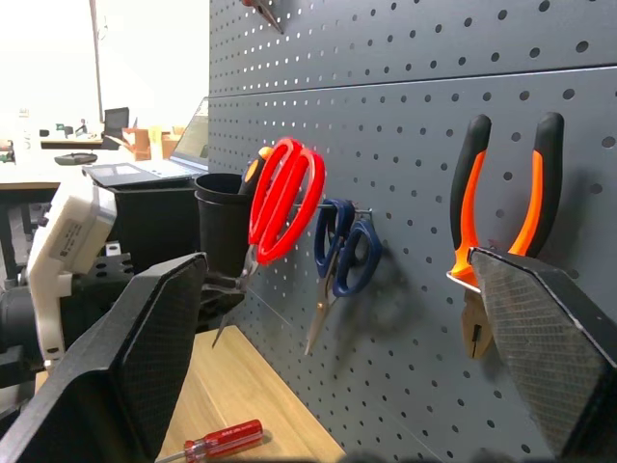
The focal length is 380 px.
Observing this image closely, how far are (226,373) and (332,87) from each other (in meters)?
0.410

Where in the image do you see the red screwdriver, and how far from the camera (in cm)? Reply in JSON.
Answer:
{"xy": [213, 444], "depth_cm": 40.1}

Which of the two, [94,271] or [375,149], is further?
[375,149]

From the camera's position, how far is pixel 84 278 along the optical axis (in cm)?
22.5

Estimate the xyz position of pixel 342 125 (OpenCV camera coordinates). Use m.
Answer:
(0.036, -0.104, 0.361)

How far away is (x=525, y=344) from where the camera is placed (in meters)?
0.080

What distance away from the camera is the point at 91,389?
0.059 m

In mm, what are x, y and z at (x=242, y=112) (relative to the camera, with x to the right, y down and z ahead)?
(-91, -179, 553)

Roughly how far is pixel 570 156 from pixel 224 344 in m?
0.541

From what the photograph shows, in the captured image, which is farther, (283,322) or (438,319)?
(283,322)

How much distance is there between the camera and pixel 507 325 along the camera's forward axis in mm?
87

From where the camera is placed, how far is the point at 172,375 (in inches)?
3.09

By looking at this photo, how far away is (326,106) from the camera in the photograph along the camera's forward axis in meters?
0.380

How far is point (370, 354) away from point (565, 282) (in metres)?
0.304

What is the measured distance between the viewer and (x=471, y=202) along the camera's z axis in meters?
0.213

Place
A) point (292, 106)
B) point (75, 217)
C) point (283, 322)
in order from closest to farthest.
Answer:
point (75, 217), point (292, 106), point (283, 322)

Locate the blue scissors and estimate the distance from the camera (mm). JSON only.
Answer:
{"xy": [341, 247], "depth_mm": 336}

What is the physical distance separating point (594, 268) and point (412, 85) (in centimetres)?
17.6

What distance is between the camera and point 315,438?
1.425ft
